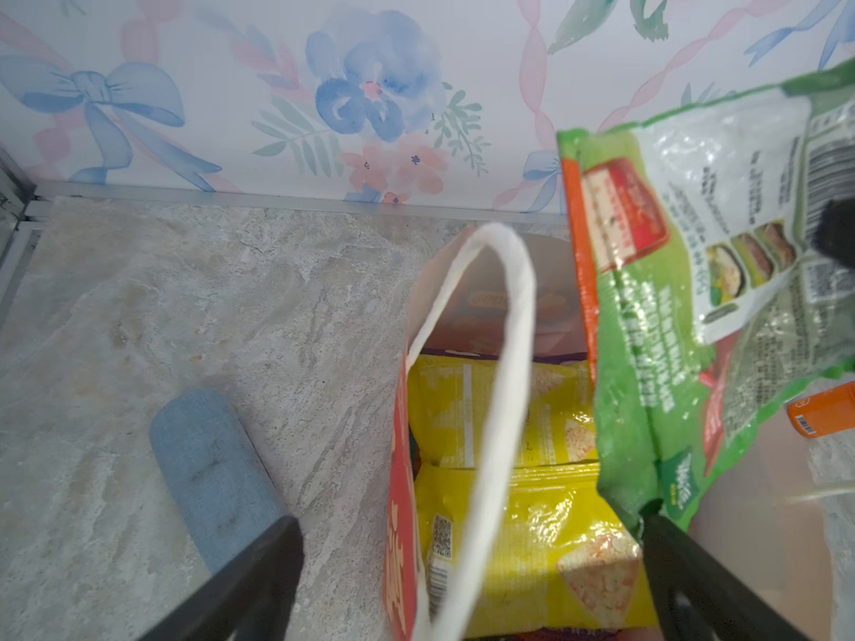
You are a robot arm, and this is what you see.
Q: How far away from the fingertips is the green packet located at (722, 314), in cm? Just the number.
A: 9.2
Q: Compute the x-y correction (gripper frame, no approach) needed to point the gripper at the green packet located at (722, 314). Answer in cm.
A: 7.4 right, then 4.4 up
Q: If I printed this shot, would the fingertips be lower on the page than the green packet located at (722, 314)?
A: yes
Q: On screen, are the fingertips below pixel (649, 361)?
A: yes
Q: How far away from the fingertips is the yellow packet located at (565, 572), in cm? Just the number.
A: 9.3
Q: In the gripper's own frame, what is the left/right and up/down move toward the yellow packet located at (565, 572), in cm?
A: 4.1 right, then 7.6 down
